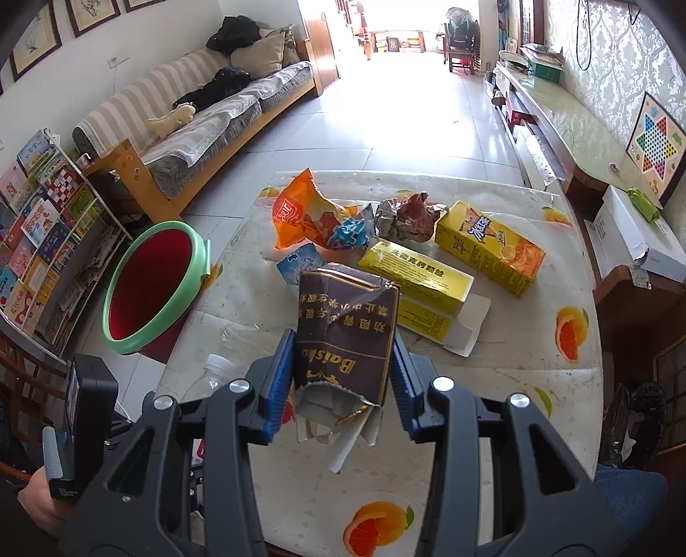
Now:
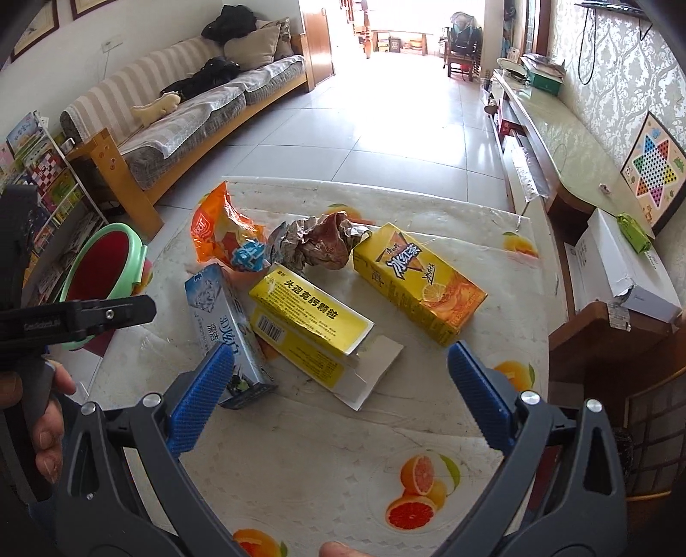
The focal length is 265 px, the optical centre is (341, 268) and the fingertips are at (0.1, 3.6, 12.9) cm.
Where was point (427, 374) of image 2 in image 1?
[510, 321]
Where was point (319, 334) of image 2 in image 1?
[436, 288]
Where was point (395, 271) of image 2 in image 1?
[476, 237]
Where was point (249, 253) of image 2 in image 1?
[350, 229]
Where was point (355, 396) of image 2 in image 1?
[463, 344]
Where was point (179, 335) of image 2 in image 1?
[269, 319]
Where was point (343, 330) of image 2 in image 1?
[452, 284]
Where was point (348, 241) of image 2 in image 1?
[432, 216]
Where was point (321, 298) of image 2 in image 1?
[426, 262]
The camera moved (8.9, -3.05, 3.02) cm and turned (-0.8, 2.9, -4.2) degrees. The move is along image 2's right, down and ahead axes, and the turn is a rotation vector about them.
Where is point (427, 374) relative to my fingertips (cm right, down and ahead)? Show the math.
Match in image 1: (510, 321)
Lens distortion: too large to triangulate
Estimated depth ≈ 22.0 cm
Right of the camera ≈ 7.9 cm
Down from the camera ≈ 9.7 cm
Offset = (right, down, depth) - fingertips = (7.9, 9.7, 22.0) - (0.1, 3.6, 12.9) = (7.8, 6.1, 9.1) cm
Between the fingers? no
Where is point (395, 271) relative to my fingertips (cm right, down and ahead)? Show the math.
Match in image 1: (476, 237)
Lens distortion: too large to triangulate
Estimated depth ≈ 24.3 cm
Right of the camera ≈ 5.1 cm
Down from the camera ≈ 0.2 cm
Offset = (right, down, depth) - fingertips = (5.1, 0.2, 24.3) - (0.1, 3.6, 12.9) = (5.0, -3.4, 11.4) cm
Between the fingers? no
